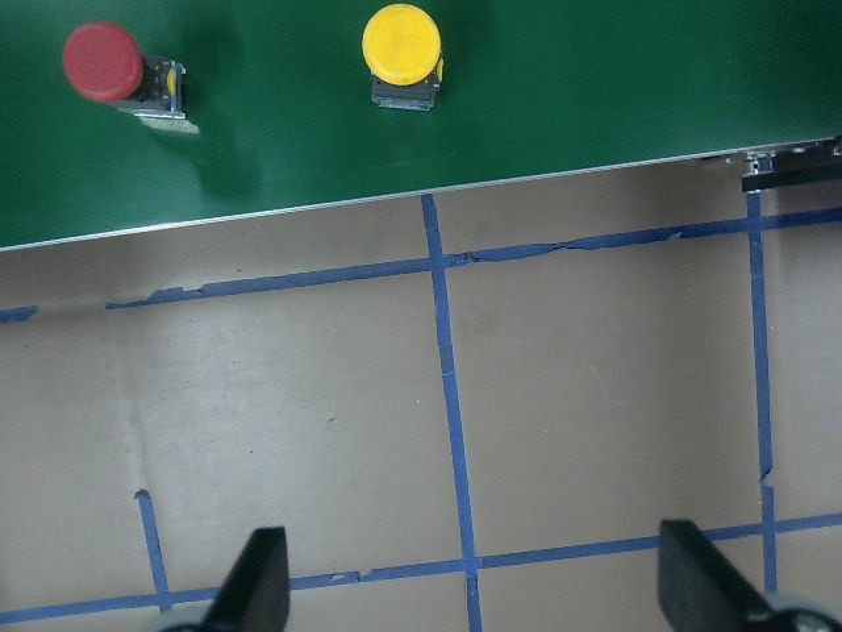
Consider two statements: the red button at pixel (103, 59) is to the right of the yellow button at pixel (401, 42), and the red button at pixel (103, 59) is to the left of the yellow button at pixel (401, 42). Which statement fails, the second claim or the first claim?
the first claim
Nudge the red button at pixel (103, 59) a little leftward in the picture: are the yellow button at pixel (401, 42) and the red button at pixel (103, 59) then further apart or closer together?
further apart
